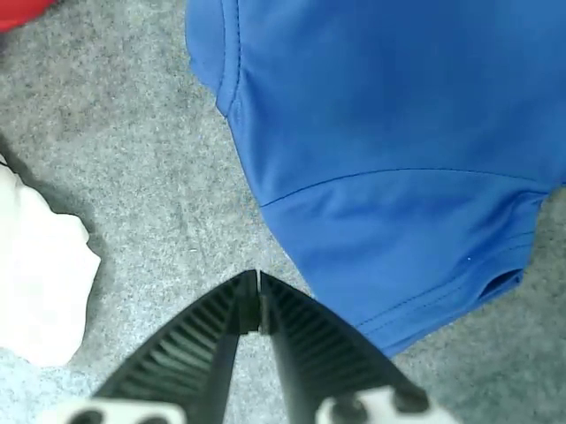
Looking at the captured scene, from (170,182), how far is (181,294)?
2.67 inches

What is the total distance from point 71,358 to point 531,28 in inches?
12.73

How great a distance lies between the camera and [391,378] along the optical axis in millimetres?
83

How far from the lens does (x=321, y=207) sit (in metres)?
0.219

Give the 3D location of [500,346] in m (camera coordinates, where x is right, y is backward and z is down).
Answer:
(0.121, -0.221, 0.074)

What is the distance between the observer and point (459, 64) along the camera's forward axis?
0.662 feet

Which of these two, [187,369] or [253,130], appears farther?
[253,130]

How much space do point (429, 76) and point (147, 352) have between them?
18.5 centimetres

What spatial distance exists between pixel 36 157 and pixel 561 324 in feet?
1.021

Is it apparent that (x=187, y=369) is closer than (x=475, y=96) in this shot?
Yes

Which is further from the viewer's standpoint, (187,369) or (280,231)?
(280,231)

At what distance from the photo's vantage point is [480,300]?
21.6cm

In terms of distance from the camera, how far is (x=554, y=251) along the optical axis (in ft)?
0.692

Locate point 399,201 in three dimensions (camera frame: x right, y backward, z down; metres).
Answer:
(0.063, -0.215, -0.006)

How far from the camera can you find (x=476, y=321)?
0.222 m

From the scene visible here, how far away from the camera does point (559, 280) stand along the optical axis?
0.213 metres

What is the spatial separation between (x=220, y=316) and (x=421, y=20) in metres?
0.178

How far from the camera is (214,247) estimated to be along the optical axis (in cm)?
23.4

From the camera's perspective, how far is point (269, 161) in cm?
21.7

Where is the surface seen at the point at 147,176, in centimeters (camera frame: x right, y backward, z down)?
(-7.8, -23.1, -2.1)

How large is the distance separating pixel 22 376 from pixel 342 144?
0.256m
